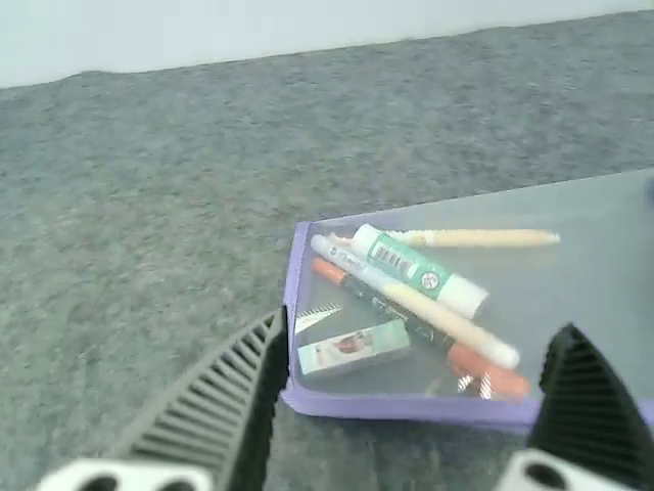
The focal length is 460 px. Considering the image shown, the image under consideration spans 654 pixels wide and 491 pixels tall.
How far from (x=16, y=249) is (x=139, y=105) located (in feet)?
0.559

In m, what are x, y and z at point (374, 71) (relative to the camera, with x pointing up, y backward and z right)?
(0.173, -0.458, 0.049)

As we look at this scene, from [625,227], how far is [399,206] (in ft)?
0.501

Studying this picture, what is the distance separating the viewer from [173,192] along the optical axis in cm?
34.9

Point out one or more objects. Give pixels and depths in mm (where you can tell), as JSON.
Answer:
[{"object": "orange pen", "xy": [480, 365]}, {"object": "long white pen", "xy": [410, 304], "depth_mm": 260}, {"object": "cream pencil", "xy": [480, 237]}, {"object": "green label", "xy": [414, 267]}, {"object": "small pale packet", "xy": [353, 349], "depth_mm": 254}]

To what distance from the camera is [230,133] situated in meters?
0.395

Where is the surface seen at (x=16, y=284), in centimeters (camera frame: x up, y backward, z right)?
(-2.5, -29.4, -19.6)

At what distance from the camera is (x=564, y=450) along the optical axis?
82 millimetres

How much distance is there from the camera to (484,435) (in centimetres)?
23.9

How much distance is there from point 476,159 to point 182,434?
345 millimetres

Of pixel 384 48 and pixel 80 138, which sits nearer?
pixel 80 138

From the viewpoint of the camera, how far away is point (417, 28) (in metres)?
0.494

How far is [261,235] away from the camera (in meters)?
0.323

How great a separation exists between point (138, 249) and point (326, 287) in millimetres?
134

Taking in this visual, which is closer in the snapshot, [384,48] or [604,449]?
[604,449]

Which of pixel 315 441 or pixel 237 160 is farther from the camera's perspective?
pixel 237 160

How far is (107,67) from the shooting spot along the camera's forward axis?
0.448m

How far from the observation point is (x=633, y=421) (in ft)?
0.276
